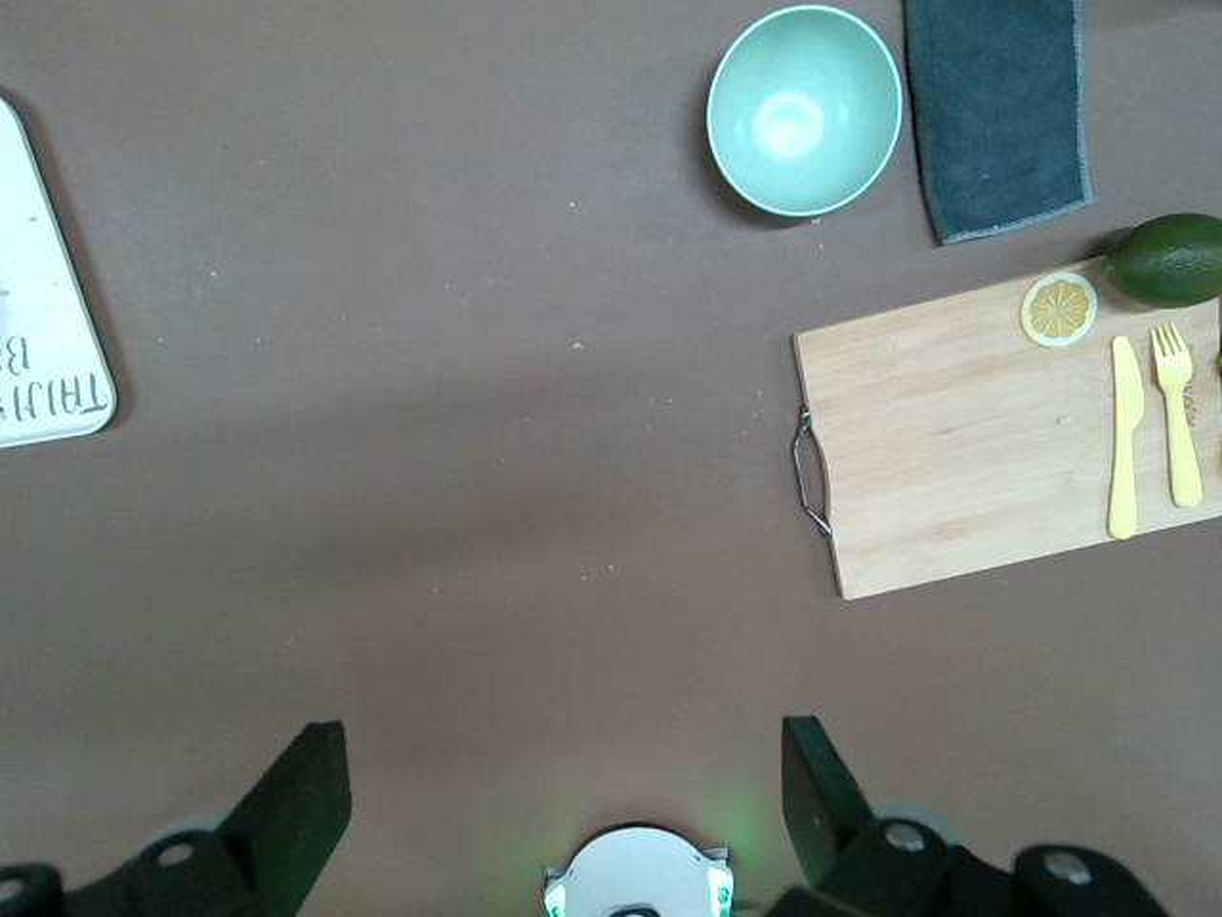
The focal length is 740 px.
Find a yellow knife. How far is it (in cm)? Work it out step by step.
Position in the image: (1131, 400)
Edge pixels: (1123, 537), (1128, 339)
Size in pixels = √((1128 − 1123)² + (537 − 339)²) = 198 px
Physical size ≈ 16.9 cm
Distance = focal length × physical size / size in pixels = 740 × 16.9 / 198 = 63.2 cm
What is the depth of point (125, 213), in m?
0.564
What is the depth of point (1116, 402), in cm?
59.9
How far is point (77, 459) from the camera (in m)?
0.617
